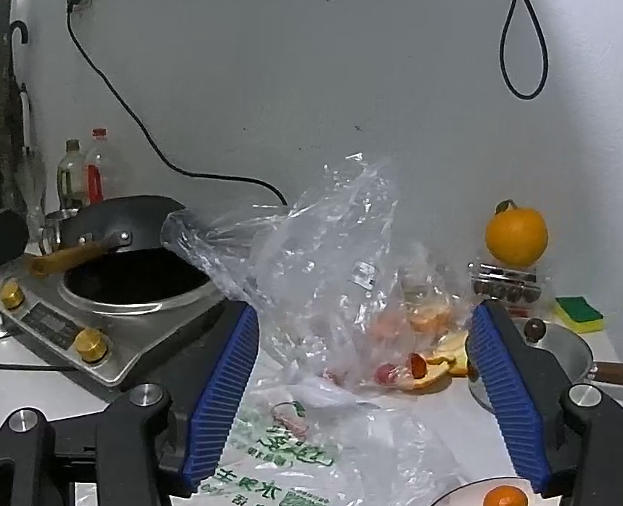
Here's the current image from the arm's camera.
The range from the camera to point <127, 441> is 7 centimetres.
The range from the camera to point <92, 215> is 71 centimetres.
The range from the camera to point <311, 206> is 51 centimetres.
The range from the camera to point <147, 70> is 88 centimetres.
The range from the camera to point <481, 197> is 72 centimetres.
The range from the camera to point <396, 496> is 35 centimetres.
